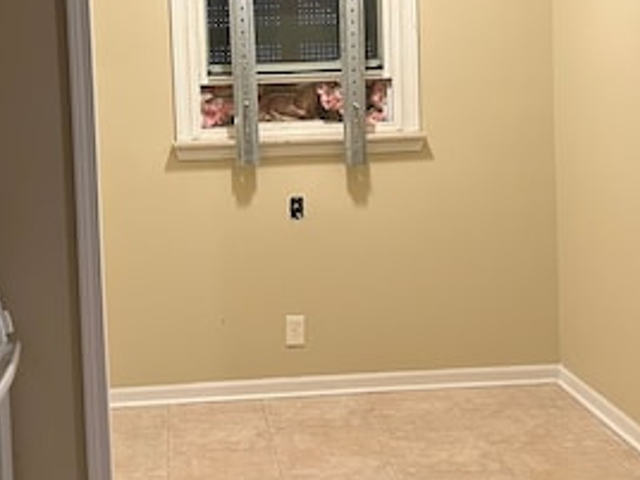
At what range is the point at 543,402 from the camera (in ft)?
15.6

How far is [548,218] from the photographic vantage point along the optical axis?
487cm

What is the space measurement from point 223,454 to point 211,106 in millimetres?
1403

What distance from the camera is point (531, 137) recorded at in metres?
4.81

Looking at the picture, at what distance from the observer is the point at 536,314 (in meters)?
4.95

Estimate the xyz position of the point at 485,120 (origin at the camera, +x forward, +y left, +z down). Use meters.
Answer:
(4.77, -0.70, -0.51)

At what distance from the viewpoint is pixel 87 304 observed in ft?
8.99

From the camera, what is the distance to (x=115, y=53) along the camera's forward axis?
455 centimetres

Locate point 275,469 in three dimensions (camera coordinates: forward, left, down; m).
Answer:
(4.04, 0.16, 0.79)

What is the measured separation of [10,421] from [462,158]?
254 centimetres

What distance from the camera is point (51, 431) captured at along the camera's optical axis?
2.80m

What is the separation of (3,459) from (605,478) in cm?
211

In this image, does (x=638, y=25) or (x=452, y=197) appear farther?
(x=452, y=197)

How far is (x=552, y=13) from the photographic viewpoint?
186 inches

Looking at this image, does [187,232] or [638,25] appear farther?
[187,232]

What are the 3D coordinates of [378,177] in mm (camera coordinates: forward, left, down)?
(4751, -244, -263)

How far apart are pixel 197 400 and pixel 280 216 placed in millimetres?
850

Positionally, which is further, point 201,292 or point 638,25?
point 201,292

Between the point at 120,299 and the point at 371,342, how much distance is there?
3.51ft

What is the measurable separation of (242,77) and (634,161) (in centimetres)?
157

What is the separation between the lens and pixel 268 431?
445 centimetres
